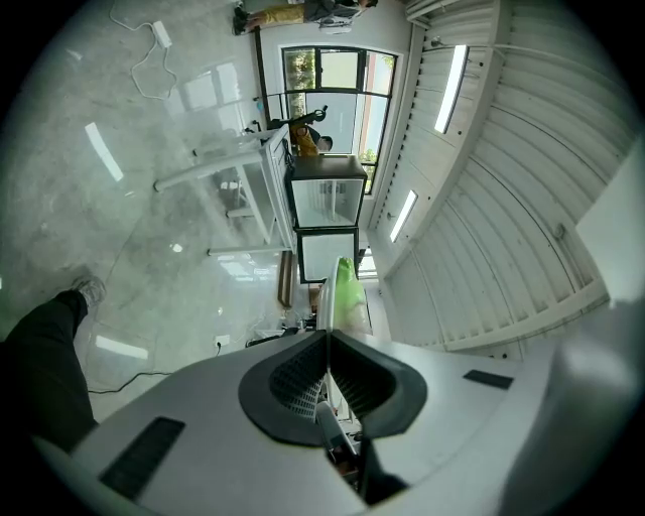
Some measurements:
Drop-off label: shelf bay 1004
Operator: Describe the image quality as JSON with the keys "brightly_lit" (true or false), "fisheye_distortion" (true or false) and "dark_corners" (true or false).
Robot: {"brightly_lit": true, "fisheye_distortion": true, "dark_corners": true}
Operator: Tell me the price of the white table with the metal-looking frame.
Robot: I can't tell its price from the photo.
Operator: Looking at this photo, what's the depth of point (445, 294), in m? No need to be exact. Just the number.
Robot: 2.1
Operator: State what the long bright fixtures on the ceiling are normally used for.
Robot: They are normally used to light up the room.
Operator: I need the actual distance from point (312, 291) to the spot at (346, 282), not the on-screen one. In m, please. No need to be exact. Just the number.
Robot: 5.8
Operator: camera to point (408, 142) distance pls
In m, please. No need to be exact. Just the number.
Robot: 2.6
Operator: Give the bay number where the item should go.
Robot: Shelf bay 1004
